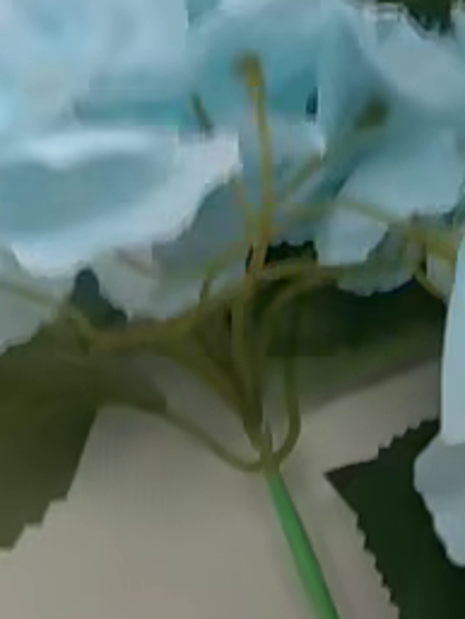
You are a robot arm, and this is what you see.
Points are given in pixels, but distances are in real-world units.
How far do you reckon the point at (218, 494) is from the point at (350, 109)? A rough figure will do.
0.09 m
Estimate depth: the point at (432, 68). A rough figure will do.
0.17 m
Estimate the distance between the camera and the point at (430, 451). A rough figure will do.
0.21 m
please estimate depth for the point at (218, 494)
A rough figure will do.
0.22 m
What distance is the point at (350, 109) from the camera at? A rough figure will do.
0.17 m
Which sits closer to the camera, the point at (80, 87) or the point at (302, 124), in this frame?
the point at (80, 87)
